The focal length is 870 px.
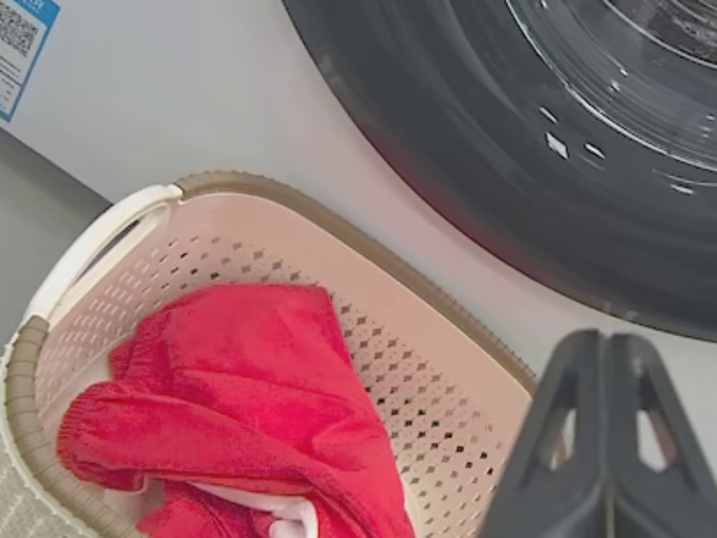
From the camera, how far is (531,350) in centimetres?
51.9

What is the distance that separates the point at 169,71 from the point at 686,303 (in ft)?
0.968

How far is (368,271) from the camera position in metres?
0.507

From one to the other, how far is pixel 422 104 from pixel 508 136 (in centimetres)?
4.2

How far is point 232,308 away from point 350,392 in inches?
3.15

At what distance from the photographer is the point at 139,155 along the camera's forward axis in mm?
530

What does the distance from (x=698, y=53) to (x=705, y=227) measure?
0.301 feet

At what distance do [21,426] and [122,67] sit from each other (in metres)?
0.216

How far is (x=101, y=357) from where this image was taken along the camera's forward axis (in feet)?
1.666

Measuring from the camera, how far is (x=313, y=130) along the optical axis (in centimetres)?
47.3

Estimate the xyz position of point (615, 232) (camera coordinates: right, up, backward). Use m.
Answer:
(0.122, 0.015, -0.398)

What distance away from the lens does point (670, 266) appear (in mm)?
396

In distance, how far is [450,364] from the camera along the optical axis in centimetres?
52.0

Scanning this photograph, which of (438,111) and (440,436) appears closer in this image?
(438,111)

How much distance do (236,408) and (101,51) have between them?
202 mm

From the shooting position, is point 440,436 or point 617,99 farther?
point 440,436

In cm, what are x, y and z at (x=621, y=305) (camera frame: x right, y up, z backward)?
(13.2, -2.1, -42.1)

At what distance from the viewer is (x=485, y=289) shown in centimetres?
50.1

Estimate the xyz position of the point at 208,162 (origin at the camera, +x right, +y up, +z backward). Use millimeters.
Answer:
(-81, 59, -514)

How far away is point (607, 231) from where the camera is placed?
1.306 feet
